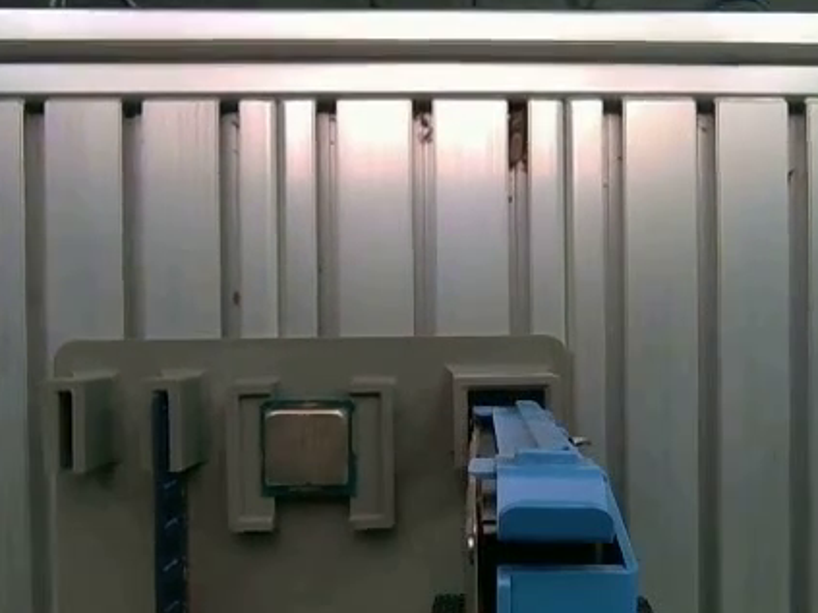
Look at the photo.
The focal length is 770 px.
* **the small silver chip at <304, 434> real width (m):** 0.03
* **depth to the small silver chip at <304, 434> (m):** 0.30
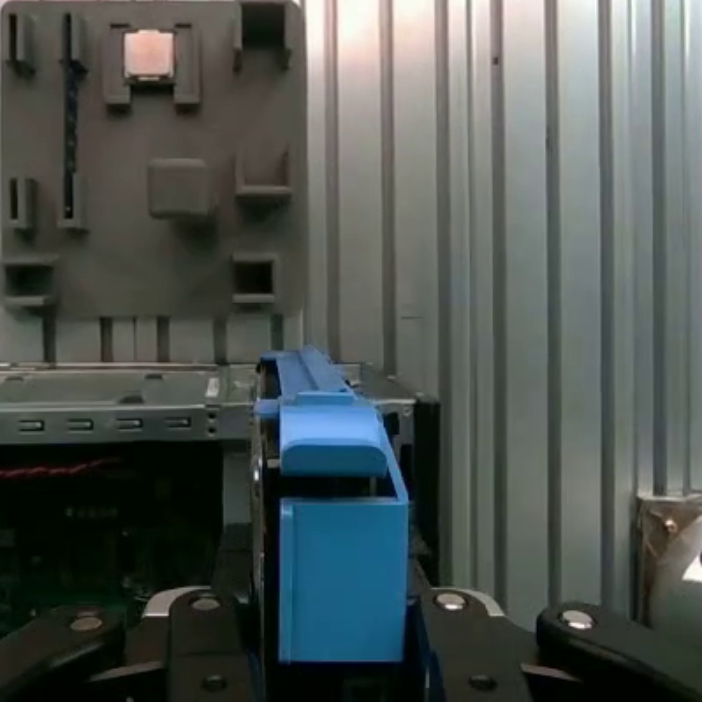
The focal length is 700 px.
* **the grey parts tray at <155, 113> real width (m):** 0.21
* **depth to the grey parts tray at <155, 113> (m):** 0.48
